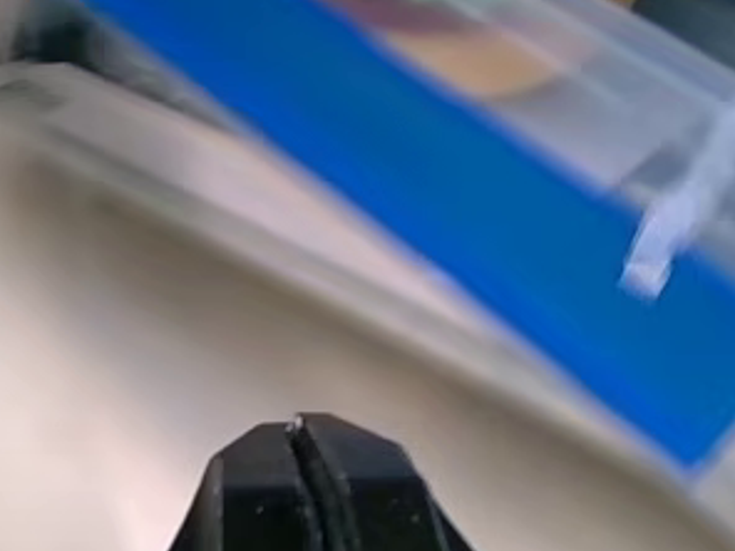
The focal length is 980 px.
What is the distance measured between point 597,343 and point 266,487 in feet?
0.201

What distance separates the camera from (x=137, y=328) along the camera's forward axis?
0.206 meters

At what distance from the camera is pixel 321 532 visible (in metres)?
0.071

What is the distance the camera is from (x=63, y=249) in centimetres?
22.3

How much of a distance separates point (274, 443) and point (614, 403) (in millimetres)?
55

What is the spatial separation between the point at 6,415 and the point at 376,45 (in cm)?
10.3

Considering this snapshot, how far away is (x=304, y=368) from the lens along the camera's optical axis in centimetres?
19.8

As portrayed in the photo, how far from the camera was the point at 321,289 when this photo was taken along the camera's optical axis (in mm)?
184

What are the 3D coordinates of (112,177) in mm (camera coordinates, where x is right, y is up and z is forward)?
(-52, 20, 200)

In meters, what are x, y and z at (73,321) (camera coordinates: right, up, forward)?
(-0.063, -0.010, 0.207)

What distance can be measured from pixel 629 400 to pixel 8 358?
0.131 m

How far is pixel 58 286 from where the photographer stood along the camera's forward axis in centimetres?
21.4

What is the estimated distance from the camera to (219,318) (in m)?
0.208

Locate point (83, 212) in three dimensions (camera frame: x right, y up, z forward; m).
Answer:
(-0.068, 0.015, 0.232)

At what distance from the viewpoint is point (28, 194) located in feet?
0.773

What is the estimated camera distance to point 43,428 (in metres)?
0.186
